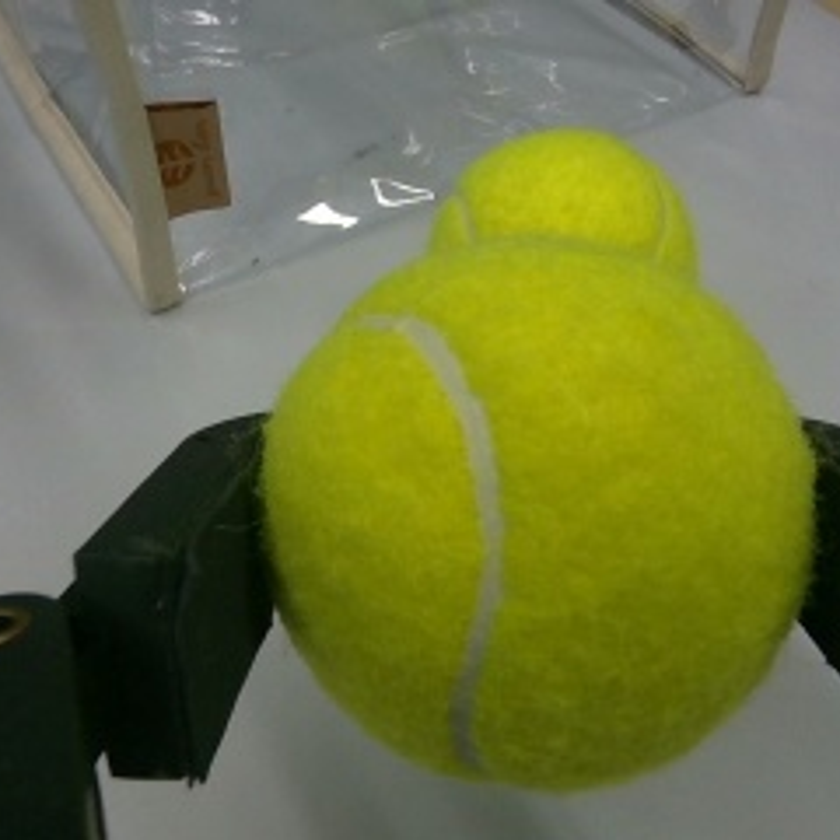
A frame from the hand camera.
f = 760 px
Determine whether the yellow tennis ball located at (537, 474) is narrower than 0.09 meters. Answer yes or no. Yes.
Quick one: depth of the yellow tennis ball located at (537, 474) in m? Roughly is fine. Approx. 0.06 meters.
